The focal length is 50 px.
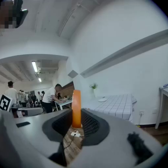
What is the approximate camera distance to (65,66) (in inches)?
87.83

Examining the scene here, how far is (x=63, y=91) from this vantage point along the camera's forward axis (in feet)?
10.456

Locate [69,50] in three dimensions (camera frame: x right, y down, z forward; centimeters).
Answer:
(-49.7, -123.6, 152.8)

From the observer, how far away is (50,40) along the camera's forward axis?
1131mm

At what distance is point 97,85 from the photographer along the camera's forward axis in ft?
3.990

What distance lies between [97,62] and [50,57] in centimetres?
136.0

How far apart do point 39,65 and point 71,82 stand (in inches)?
111.12

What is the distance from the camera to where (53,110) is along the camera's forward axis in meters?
2.531

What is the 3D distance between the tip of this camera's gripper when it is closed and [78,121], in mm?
35

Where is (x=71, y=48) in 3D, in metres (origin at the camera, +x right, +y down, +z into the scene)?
(-0.431, -1.302, 1.549)

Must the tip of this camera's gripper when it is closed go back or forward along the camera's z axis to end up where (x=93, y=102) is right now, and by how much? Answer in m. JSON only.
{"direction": "forward", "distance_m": 0.768}

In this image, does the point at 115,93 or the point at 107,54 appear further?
the point at 115,93

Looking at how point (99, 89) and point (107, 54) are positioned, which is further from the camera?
point (99, 89)

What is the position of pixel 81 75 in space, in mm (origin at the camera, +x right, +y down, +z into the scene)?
(-61, -260, 1463)

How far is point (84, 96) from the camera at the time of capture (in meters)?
1.360

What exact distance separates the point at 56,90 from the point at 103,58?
179.1 cm

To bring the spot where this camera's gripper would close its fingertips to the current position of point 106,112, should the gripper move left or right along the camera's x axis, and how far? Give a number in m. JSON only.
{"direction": "right", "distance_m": 0.262}

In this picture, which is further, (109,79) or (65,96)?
(65,96)

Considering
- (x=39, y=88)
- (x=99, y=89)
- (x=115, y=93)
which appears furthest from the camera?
(x=39, y=88)

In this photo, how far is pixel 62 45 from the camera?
4.550 feet

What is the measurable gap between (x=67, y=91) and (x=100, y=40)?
269.3 cm

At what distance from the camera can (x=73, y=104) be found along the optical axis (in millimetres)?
109

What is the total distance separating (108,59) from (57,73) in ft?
11.868

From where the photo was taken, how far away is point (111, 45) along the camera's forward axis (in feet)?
2.190

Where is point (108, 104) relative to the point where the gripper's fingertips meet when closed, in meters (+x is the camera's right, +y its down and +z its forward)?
(0.359, 0.224, 0.522)

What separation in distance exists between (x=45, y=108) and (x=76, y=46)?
2.340m

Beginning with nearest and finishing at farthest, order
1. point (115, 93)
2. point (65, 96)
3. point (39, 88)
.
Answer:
1. point (115, 93)
2. point (65, 96)
3. point (39, 88)
